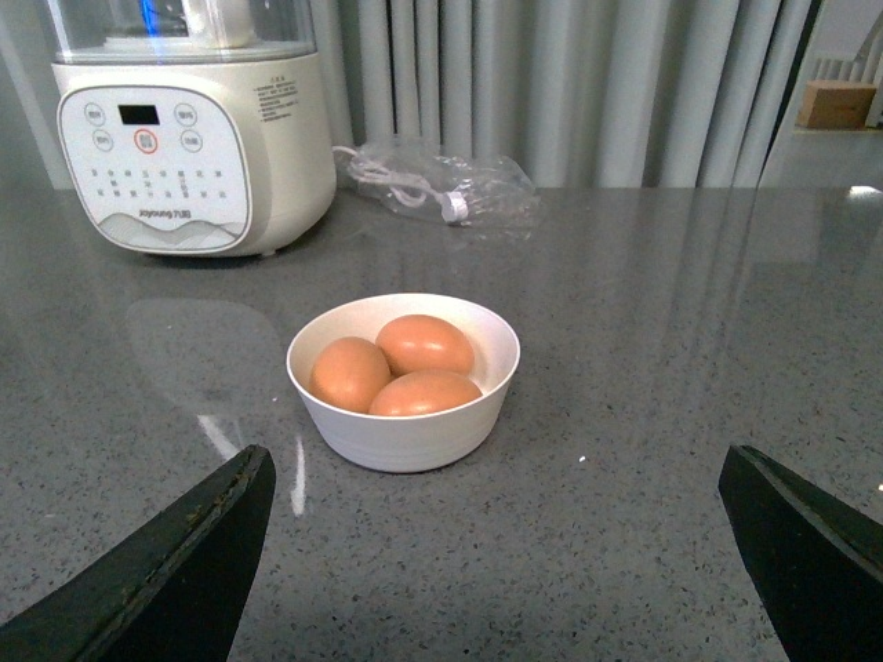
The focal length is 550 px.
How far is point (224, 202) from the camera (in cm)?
44.2
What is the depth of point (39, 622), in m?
0.061
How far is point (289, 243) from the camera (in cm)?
51.2
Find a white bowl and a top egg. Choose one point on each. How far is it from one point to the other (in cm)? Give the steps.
White bowl: pixel (403, 444), depth ~ 24.7 cm
Top egg: pixel (415, 344), depth ~ 29.9 cm
Difference in the image plane ~ 4.5 cm
Depth difference = 29.9 - 24.7 = 5.2 cm
Total distance = sqrt(difference in the image plane**2 + depth difference**2) = sqrt(4.5**2 + 5.2**2) = 6.9 cm
